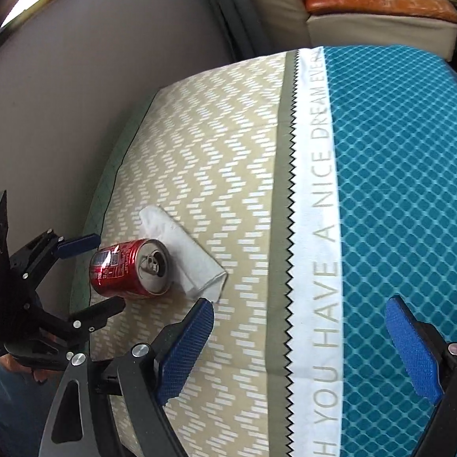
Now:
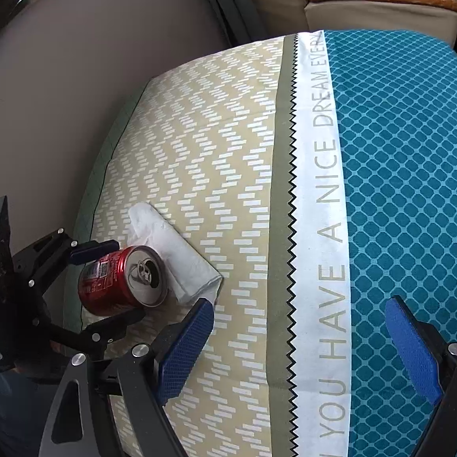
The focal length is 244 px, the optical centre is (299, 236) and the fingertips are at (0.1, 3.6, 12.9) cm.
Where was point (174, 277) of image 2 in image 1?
[182, 272]
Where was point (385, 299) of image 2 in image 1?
[375, 294]
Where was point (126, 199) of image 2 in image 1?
[137, 202]
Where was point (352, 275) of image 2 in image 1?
[344, 271]
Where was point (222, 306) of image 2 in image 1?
[226, 300]
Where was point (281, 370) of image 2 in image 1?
[278, 357]
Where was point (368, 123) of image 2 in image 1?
[360, 135]
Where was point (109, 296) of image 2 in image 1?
[119, 284]
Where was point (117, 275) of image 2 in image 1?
[128, 267]
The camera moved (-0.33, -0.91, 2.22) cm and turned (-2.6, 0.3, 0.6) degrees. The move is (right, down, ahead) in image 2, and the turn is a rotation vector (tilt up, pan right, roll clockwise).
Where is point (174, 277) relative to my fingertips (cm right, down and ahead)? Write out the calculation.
Match in image 1: (182, 272)
Lens distortion: significant, but it mostly cancels in the depth
With the camera's turn undone = (182, 272) rotated by (2.6, -0.3, -0.6) degrees = (181, 262)
Shift in y = 262 - 277 = -15 px
Pixels from centre = 262 - 236 = 26 px
Depth = (focal length · move down - pixels from centre · move ahead) / shift = (244 · (-0.91) - 26 · 2.22) / (-15) = (-222.04 - 57.72) / (-15) = -279.76 / (-15) = 18.7 cm
Right of the camera ≈ -10.8 cm
Down from the camera ≈ 3.6 cm
Offset = (right, down, depth) - fingertips = (-10.8, 3.6, 18.7) - (0.1, 3.6, 12.9) = (-10.9, 0.0, 5.8) cm
Is that point where the fingertips would close? no
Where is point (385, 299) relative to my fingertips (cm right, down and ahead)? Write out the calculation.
Match in image 1: (375, 294)
Lens distortion: too large to triangulate
Depth by eye ≈ 16.3 cm
Right of the camera ≈ 6.2 cm
Down from the camera ≈ 4.6 cm
Offset = (right, down, depth) - fingertips = (6.2, 4.6, 16.3) - (0.1, 3.6, 12.9) = (6.1, 1.0, 3.4) cm
Is that point where the fingertips would close? no
